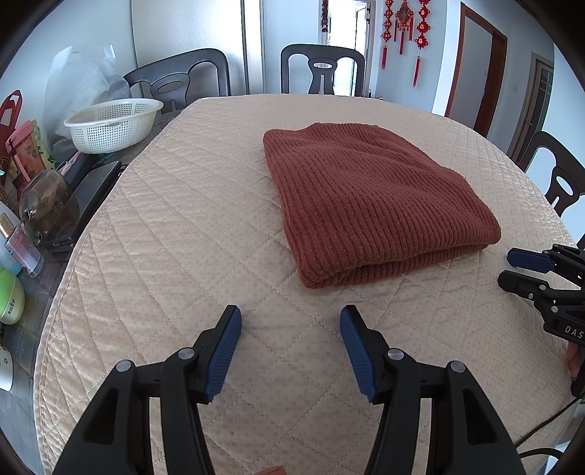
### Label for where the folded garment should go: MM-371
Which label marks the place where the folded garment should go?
MM-371

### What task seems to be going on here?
It looks like a robot gripper is being used to fold or handle a piece of clothing.

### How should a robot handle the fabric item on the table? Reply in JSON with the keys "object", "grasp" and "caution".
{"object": "folded rust-coloured knit garment", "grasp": "pinch an edge or corner gently", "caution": "move slowly so the knit does not snag or stretch"}

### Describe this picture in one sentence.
A folded rust-coloured knit garment lies on a table with a pale quilted cover, with black gripper fingers in front of it, dark chairs around it and a white basket off to the left.

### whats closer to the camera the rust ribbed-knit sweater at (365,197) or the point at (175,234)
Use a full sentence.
From the camera's viewpoint, the closer of the rust ribbed-knit sweater at (365,197) and the point at (175,234) is the rust ribbed-knit sweater.

